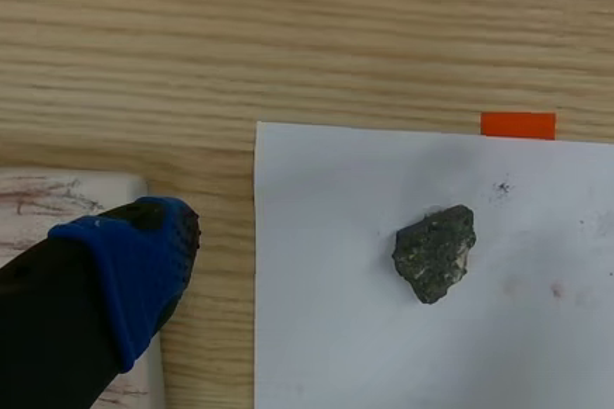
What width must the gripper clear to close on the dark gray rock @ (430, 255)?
Approx. 2.4 centimeters
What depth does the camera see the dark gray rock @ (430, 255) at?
Approx. 14.4 centimeters
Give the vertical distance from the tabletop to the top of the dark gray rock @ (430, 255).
Approx. 2.0 centimeters
